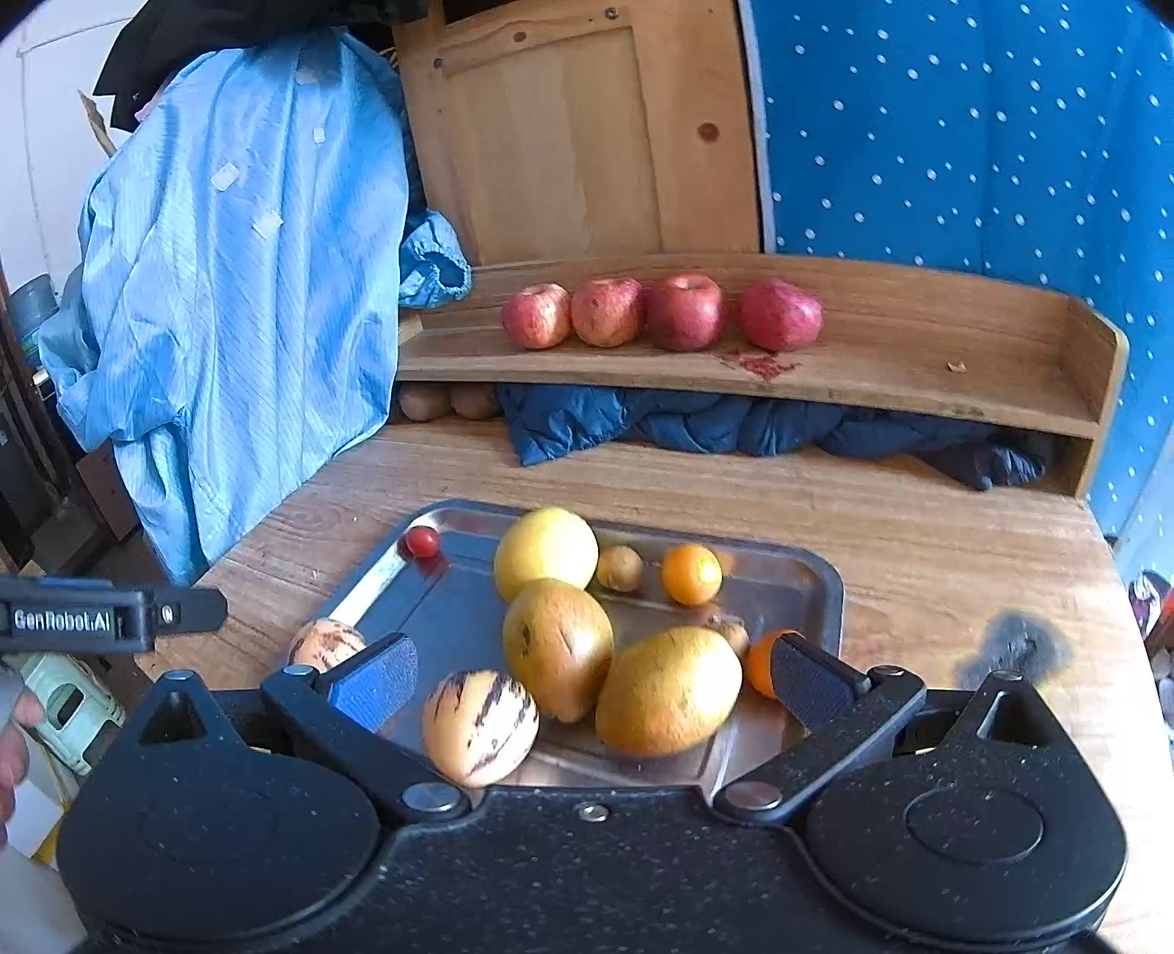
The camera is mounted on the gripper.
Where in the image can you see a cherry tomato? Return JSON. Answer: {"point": [420, 541]}
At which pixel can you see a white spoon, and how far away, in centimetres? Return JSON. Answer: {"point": null, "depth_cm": null}
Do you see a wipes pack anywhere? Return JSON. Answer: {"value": false}
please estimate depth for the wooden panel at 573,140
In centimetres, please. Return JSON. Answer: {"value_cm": 42.7}
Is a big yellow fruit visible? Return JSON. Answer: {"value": true}
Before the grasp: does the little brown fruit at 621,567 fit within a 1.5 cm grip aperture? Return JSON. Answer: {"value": false}
